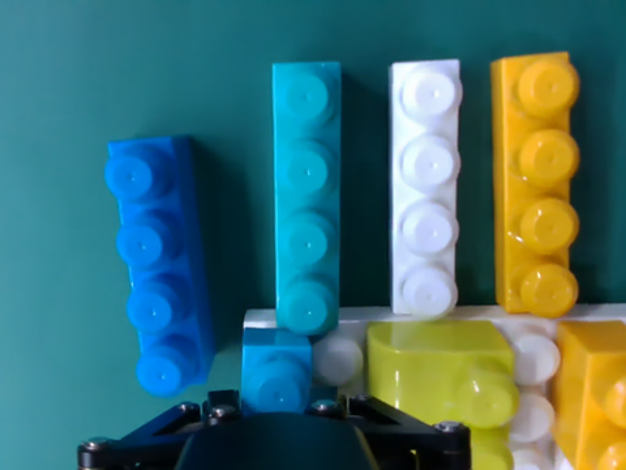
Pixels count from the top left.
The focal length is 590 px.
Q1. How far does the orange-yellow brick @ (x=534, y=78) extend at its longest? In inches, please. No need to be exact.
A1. 5 inches

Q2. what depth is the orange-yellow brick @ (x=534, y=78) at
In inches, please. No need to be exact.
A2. 10 inches

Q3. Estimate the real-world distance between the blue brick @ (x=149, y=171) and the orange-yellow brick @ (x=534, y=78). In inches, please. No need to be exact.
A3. 7 inches

